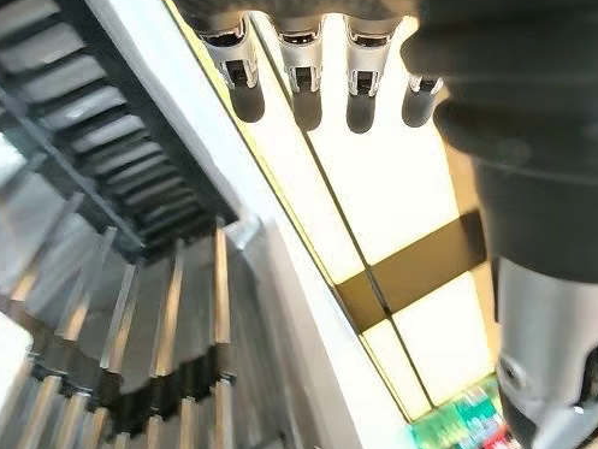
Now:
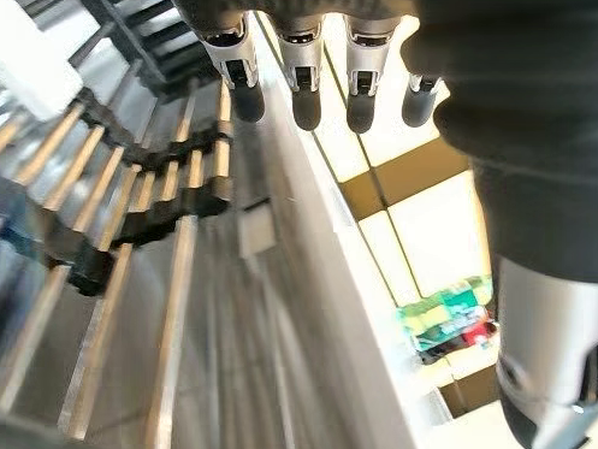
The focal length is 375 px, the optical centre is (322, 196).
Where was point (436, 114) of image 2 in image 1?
on the gripper
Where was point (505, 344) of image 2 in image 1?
on the gripper
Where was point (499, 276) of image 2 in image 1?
on the gripper
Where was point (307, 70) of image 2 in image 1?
on the gripper
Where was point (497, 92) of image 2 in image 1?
on the gripper
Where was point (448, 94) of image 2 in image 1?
on the gripper
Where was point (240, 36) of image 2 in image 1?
on the gripper
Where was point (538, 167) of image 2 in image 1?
on the gripper
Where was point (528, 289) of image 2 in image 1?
on the gripper
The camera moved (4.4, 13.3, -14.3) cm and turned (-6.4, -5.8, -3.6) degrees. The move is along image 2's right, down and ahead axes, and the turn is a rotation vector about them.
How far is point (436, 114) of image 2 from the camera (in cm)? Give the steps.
Match in image 1: it moves with the camera, so can't triangulate
Depth ~ 7.6 cm
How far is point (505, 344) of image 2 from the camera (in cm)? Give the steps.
Match in image 1: it moves with the camera, so can't triangulate
Depth ~ 8.7 cm
